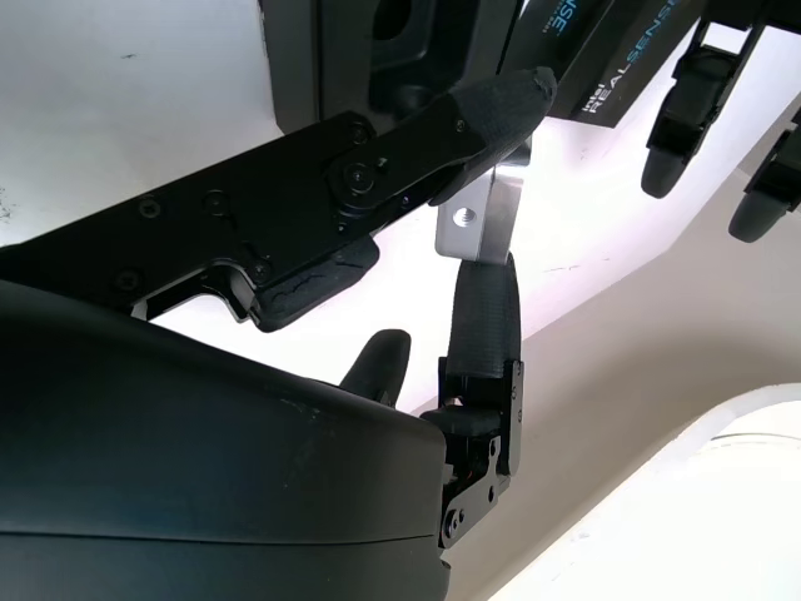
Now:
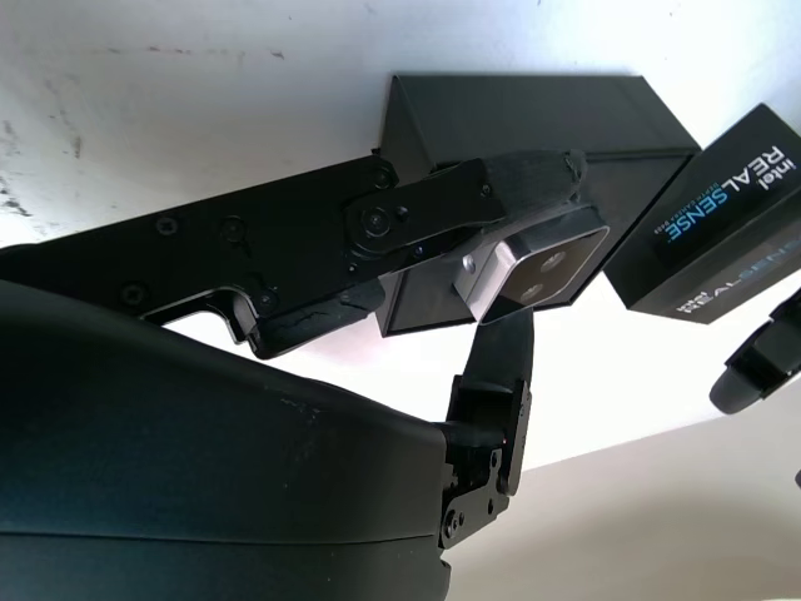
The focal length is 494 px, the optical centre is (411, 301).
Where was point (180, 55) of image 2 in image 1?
out of view
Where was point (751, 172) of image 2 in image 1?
out of view
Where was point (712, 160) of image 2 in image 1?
out of view
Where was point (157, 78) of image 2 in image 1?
out of view
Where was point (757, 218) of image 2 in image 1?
out of view
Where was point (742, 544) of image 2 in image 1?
[695, 360]
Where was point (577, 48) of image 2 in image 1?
out of view
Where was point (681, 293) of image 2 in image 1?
[582, 87]
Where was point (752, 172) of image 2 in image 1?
out of view
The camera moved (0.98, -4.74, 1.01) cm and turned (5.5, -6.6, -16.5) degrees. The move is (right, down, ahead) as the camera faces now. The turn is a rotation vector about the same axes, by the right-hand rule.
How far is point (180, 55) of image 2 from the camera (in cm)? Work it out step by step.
Same point in image 1: out of view, so can't triangulate
Estimated depth ≈ 12.0 cm
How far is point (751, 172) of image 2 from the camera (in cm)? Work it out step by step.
Same point in image 1: out of view, so can't triangulate
Estimated depth ≈ 19.3 cm
